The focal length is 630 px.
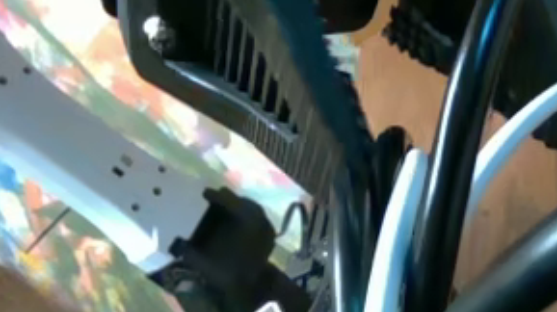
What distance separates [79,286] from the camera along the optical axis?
1604 mm

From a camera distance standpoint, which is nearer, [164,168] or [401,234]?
[401,234]

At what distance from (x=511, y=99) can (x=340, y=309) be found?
0.069 meters

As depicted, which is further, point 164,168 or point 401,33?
point 164,168

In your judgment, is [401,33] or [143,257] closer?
[401,33]

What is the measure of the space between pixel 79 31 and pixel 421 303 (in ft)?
3.736

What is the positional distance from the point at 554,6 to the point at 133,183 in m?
0.377

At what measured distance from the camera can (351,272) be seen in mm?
89

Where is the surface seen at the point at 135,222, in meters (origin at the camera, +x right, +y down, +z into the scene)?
(-0.095, 0.045, 0.452)

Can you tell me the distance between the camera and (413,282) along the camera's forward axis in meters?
0.079

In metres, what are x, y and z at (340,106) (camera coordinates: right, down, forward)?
(0.010, -0.008, 0.100)

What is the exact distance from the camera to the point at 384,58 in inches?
34.64

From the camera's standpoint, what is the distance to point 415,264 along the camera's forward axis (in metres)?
0.079

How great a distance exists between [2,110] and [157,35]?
13.10 inches

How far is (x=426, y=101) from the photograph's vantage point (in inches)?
27.97

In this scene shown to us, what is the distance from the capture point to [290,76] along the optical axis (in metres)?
0.104

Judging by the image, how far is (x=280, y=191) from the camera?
1245 millimetres

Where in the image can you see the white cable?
(397,253)
